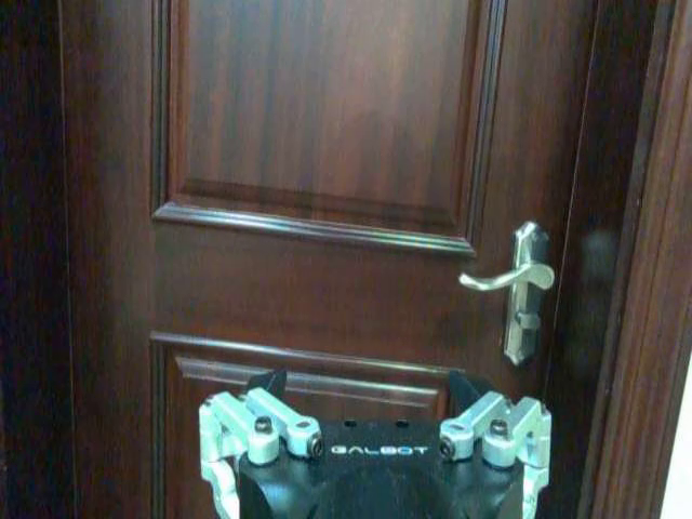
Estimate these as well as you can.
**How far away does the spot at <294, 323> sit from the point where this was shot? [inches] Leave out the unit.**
16.7

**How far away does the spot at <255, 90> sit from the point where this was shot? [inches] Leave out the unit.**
15.6

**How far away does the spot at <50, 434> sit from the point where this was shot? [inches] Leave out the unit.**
16.4

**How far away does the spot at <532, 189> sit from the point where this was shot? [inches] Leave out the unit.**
15.7

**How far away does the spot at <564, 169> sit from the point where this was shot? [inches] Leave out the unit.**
15.6

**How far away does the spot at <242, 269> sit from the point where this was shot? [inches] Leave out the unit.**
16.5

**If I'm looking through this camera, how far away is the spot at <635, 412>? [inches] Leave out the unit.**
12.7

